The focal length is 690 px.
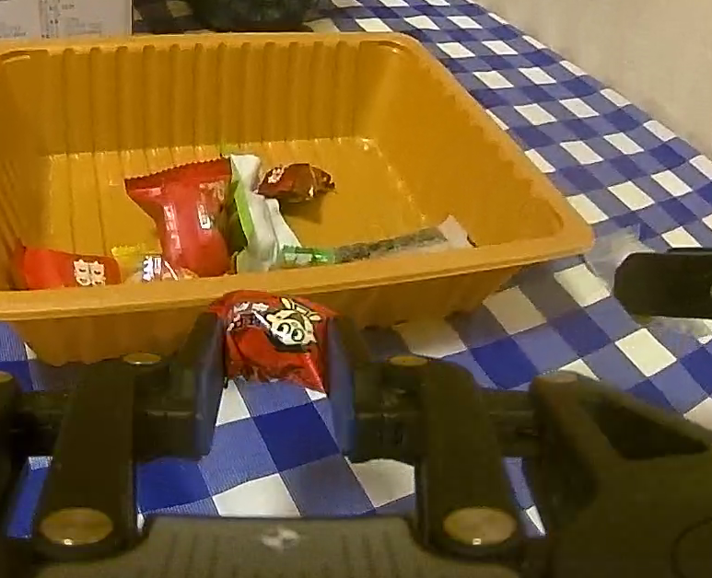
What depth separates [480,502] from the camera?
71mm

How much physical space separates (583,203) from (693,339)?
127mm

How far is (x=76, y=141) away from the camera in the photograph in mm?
375

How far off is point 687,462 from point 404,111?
370 mm

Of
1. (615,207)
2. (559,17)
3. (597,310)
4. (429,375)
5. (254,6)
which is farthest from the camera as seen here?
(559,17)

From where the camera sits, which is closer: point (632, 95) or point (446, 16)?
point (632, 95)

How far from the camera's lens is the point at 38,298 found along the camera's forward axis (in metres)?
0.215

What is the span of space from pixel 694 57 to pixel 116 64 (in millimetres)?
466

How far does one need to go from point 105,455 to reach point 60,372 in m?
0.219

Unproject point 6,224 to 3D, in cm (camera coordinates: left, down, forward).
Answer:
(15.7, -2.5, 28.1)

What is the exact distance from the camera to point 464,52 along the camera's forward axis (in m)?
0.593

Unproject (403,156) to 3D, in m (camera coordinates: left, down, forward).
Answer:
(-0.030, -0.082, 0.422)

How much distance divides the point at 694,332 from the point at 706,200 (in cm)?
16.4

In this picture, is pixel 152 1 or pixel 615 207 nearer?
pixel 615 207

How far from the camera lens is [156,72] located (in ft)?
1.224

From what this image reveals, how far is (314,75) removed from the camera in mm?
414

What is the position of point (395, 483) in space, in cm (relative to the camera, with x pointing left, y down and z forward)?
(-1.7, 7.9, 27.0)

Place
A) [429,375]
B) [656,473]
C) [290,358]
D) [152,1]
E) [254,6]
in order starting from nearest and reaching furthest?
[656,473] < [429,375] < [290,358] < [254,6] < [152,1]

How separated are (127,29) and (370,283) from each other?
11.94 inches

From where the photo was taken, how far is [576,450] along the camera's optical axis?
81mm

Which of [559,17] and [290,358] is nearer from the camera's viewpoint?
[290,358]

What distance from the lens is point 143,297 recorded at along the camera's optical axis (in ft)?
0.747

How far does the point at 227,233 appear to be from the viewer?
0.313 metres
